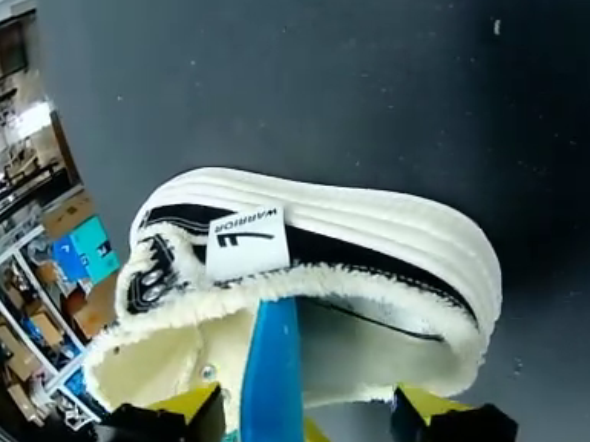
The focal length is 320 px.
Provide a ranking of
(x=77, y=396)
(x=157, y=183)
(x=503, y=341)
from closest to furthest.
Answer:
(x=503, y=341), (x=157, y=183), (x=77, y=396)

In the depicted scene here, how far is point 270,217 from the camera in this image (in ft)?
0.427

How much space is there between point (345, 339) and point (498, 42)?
0.138 meters

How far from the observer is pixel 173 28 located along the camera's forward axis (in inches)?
6.22

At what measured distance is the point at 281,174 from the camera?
168 millimetres

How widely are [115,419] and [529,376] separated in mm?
187

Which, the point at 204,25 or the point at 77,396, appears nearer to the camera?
the point at 204,25

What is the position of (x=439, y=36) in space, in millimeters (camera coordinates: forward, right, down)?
(89, 47, -65)

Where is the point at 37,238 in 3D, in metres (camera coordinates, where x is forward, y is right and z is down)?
(1.850, -1.934, 0.052)

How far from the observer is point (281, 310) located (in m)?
0.112

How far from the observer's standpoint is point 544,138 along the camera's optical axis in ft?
0.269

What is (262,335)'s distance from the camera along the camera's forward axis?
0.103m

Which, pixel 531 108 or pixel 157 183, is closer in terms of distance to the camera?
pixel 531 108

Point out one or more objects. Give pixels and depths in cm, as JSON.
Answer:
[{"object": "shoe", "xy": [328, 289], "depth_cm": 10.2}, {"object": "insole", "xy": [270, 387], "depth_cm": 8.8}]

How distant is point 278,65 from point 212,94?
0.169 ft

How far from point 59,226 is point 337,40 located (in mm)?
1572

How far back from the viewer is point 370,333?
13.7 cm

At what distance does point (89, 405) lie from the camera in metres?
2.338
